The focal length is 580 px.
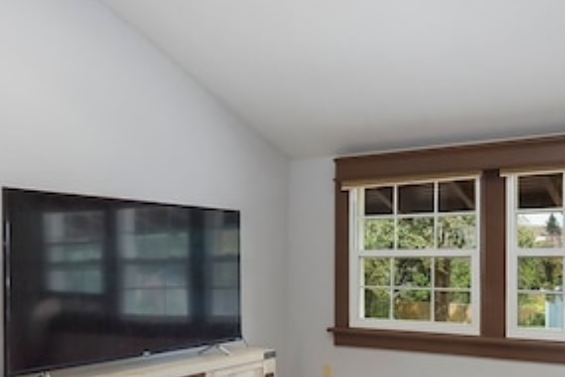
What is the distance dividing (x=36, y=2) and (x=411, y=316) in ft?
9.31

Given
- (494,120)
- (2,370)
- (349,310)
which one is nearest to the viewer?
(2,370)

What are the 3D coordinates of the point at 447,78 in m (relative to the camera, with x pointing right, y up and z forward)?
(0.94, 0.62, 3.30)

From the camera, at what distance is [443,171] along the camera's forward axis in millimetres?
3837

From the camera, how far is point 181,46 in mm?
3749

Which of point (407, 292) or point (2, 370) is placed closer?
point (2, 370)

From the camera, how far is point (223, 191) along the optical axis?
13.5ft

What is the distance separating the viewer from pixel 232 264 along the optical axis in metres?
3.66

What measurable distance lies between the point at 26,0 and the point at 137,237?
124 cm

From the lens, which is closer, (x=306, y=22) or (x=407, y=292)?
(x=306, y=22)

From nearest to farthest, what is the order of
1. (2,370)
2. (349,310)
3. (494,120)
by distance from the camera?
(2,370), (494,120), (349,310)

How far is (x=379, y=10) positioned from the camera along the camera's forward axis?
2979 mm

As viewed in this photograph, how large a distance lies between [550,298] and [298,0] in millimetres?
2262

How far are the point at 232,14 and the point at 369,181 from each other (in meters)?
1.47

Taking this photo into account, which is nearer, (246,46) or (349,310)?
(246,46)

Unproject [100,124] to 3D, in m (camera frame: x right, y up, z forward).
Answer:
(-0.96, 0.33, 3.50)

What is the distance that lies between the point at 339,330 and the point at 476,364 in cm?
105

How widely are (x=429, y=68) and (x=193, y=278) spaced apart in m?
1.78

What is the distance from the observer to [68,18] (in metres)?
3.42

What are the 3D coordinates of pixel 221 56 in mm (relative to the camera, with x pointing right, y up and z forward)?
(-328, 757, 3715)

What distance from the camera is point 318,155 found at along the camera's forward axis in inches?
177

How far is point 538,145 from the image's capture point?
343cm

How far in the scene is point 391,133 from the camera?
3968mm
